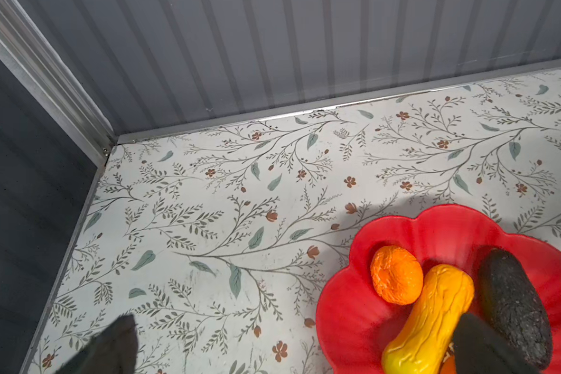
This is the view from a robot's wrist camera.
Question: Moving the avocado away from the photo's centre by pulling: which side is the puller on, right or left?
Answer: right

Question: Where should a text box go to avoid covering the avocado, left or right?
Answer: left

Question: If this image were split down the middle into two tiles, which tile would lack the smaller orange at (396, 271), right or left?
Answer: left

